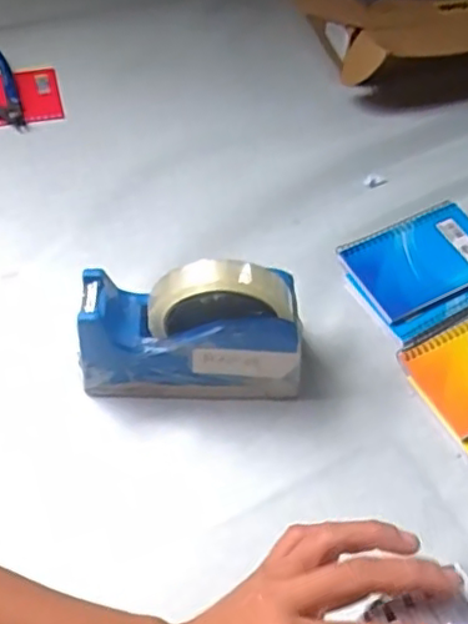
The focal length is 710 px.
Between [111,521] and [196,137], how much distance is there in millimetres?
374

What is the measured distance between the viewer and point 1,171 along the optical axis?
66.6cm

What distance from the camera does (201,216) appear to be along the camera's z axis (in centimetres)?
63.8

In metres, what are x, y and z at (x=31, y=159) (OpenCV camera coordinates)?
(-0.187, -0.142, 0.674)

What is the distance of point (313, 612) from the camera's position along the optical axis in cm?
31.4

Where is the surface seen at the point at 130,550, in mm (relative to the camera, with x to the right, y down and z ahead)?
(-68, 159, 473)

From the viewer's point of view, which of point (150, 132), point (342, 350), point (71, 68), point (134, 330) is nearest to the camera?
point (134, 330)

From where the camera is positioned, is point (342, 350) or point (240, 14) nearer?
point (342, 350)

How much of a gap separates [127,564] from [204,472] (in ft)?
0.26

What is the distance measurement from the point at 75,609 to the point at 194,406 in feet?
0.67

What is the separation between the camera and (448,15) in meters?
0.73

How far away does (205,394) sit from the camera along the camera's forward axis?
1.744 feet

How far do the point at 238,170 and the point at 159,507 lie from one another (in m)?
0.33

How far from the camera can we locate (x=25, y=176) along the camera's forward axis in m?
0.66

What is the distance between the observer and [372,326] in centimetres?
57.2

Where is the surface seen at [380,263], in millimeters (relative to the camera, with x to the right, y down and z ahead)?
(126, -41, 600)

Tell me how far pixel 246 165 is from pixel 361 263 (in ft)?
0.51

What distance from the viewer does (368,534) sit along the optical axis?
1.094ft

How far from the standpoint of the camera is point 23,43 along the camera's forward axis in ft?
2.51

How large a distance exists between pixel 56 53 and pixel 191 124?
190mm

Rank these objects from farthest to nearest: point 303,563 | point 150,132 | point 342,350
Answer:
point 150,132
point 342,350
point 303,563

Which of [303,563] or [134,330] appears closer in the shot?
[303,563]

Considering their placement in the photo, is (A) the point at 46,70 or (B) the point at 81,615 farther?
(A) the point at 46,70
